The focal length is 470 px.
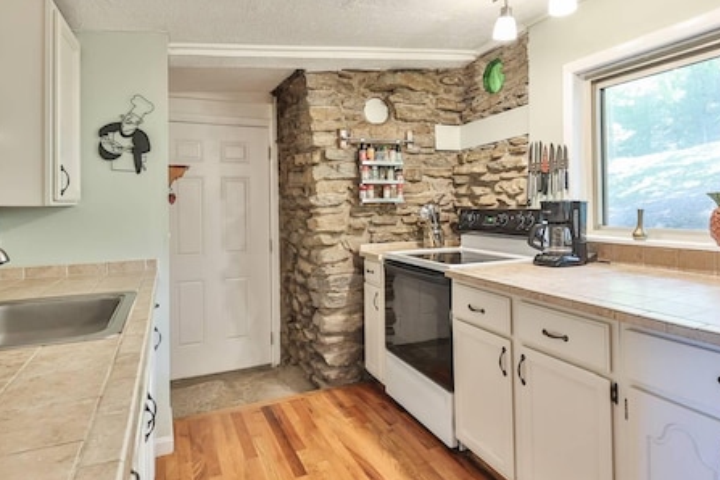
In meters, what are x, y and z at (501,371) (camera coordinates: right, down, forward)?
(0.57, 0.52, 1.83)

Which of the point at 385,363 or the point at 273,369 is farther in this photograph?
the point at 273,369

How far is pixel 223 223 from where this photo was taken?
3677 mm

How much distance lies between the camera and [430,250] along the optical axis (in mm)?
2859

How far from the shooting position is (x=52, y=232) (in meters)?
2.36

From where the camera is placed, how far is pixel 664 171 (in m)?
1.97

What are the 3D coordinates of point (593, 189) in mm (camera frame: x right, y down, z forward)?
(1200, -260, 2270)

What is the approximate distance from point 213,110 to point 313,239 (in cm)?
134

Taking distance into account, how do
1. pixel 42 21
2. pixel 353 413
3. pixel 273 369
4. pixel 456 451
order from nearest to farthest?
1. pixel 42 21
2. pixel 456 451
3. pixel 353 413
4. pixel 273 369

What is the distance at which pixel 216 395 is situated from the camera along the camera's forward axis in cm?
332

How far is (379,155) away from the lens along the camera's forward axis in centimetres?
305

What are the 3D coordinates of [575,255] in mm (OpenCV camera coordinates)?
(1016, 70, 2103)

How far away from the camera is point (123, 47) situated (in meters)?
2.41

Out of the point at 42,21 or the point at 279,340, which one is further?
the point at 279,340

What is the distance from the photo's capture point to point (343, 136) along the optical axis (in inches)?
118

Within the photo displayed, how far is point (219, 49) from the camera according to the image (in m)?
2.72

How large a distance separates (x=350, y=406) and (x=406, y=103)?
1.97 metres

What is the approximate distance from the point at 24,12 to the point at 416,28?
5.63 ft

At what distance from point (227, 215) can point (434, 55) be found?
1937mm

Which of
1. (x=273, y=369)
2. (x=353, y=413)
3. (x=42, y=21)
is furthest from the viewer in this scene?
(x=273, y=369)

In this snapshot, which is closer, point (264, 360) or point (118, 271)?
point (118, 271)

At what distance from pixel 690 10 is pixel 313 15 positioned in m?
1.67

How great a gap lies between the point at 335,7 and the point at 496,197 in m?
1.44
